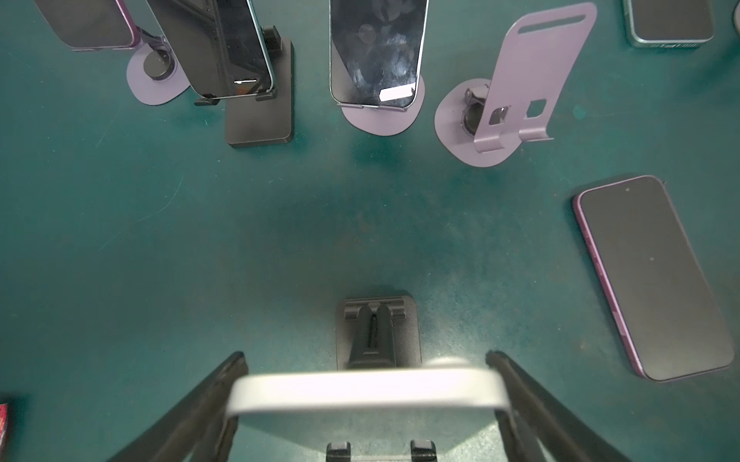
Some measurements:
1. Consider the black phone stand at [258, 124]. Is the lilac stand at [384, 121] to its right or its left in the image?
right
2. Is the white-rimmed phone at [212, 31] within 10 cm of the gripper fingertips along a straight line? Answer yes or no.
No.
3. with the white-rimmed phone as reference, is the lilac stand at [384, 121] up or down in the image
down
4. Which way does the white-rimmed phone have to go in the picture to reach the black phone stand at [258, 124]? Up or down?
down
